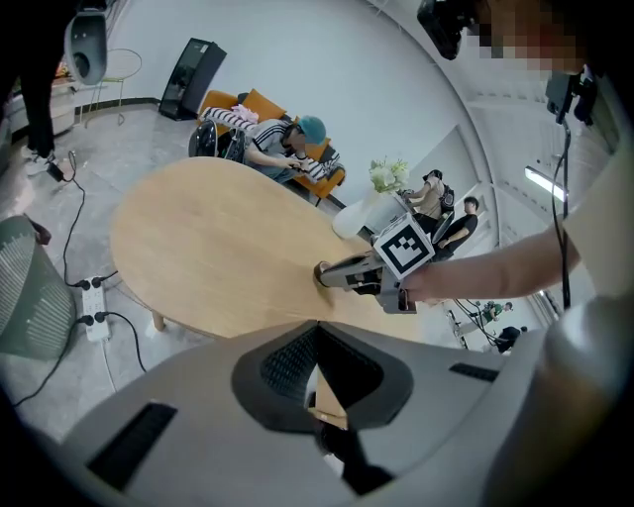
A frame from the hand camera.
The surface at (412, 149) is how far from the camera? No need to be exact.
69 inches.

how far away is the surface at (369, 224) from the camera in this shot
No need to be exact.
84 inches.

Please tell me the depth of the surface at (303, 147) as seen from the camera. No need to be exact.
35 inches.

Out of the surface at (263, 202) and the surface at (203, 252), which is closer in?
The surface at (203, 252).

